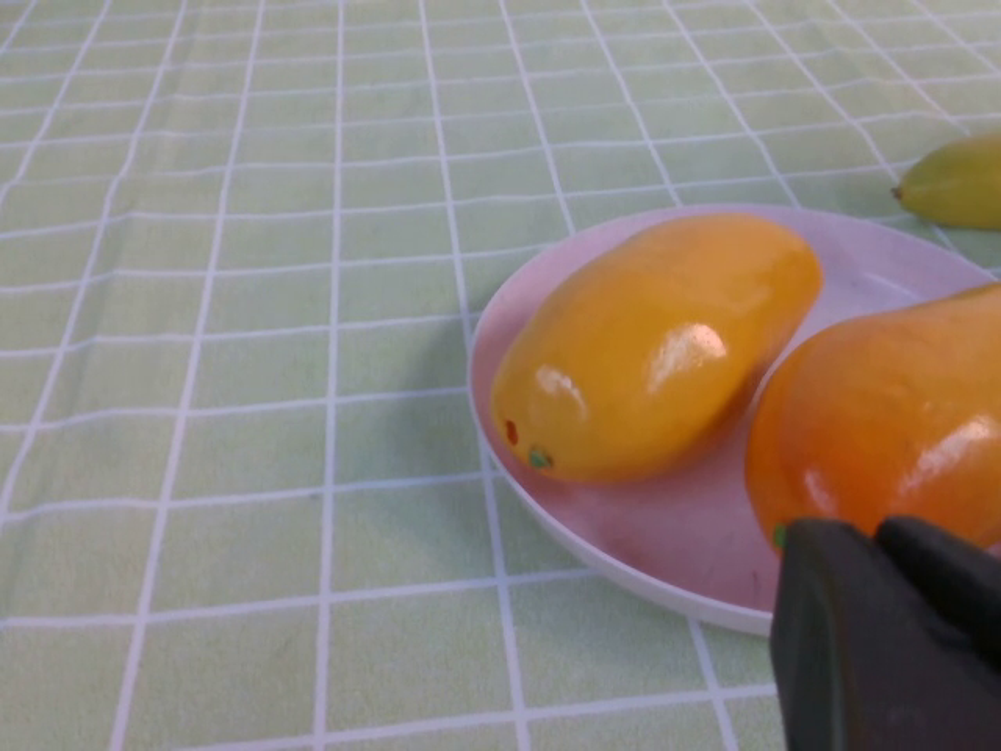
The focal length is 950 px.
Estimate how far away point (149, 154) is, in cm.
44.0
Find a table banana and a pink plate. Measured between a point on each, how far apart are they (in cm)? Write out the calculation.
Table banana: at (957, 179), depth: about 36.2 cm
Pink plate: at (626, 540), depth: about 26.5 cm
Difference across the image: about 18.5 cm
Depth difference = 36.2 - 26.5 = 9.7 cm
Distance = sqrt(difference across the image^2 + depth difference^2) = sqrt(18.5^2 + 9.7^2) = 20.9 cm
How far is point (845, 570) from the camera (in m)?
0.10
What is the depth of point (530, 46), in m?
0.52
